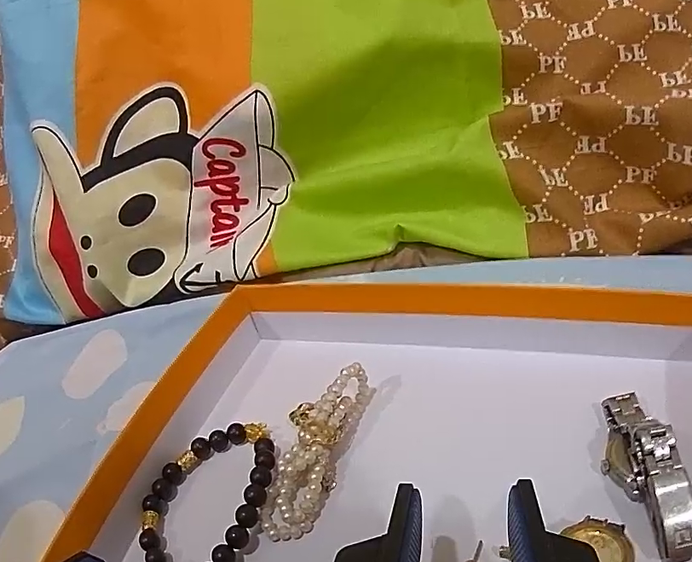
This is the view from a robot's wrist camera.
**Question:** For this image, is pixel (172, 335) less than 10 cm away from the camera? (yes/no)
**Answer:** No.

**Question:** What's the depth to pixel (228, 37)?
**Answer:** 31.3 cm.

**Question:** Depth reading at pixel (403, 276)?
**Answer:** 27.5 cm.

